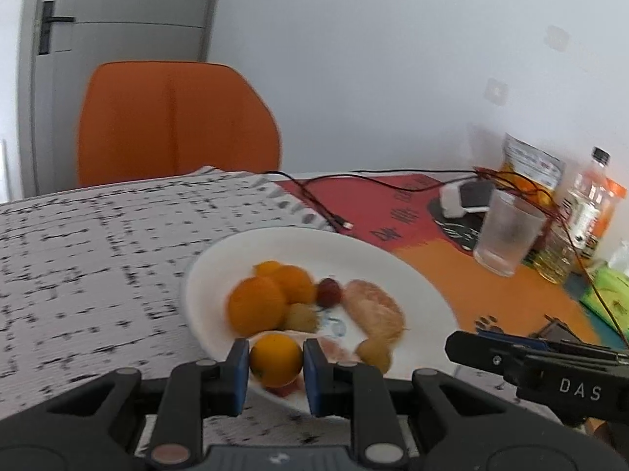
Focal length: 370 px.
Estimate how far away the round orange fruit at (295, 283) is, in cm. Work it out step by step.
Physical size ≈ 3.5 cm
Edges: (283, 265), (309, 303)
Size in pixels = √((309 - 283)² + (303 - 265)²) = 46 px
Distance from the camera = focal length · physical size / size in pixels = 370 · 3.5 / 46 = 28.2 cm
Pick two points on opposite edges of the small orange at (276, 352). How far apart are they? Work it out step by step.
Physical size ≈ 2.1 cm
Edges: (276, 333), (276, 387)
Size in pixels = 387 - 333 = 54 px
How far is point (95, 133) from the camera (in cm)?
55.9
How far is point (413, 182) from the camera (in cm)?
73.0
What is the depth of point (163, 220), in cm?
38.1
